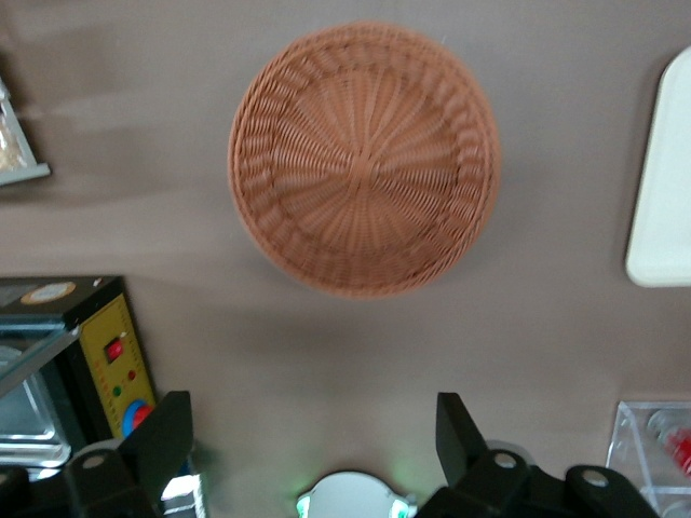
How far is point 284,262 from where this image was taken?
0.501m

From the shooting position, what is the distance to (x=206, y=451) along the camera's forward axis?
70.6 centimetres

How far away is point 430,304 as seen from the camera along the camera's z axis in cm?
56.3

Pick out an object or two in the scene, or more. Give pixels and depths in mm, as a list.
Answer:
- basket [364,159]: 487 mm
- tray [661,183]: 475 mm

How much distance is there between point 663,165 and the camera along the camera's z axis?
46.8 centimetres

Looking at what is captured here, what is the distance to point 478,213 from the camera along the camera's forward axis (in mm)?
451

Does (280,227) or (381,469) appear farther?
(381,469)

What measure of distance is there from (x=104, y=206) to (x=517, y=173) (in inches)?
20.78

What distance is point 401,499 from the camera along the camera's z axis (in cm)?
68.9

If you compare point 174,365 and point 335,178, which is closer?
point 335,178

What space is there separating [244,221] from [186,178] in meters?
0.114

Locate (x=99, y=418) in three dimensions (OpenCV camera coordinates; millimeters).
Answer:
(-322, 199, 539)

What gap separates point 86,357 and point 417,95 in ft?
1.644

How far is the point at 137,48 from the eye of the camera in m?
0.476

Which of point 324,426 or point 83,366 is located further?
point 324,426

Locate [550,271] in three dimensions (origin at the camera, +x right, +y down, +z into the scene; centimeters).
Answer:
(25.6, 0.9, 52.9)

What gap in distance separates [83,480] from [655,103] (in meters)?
0.570

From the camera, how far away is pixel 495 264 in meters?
0.533
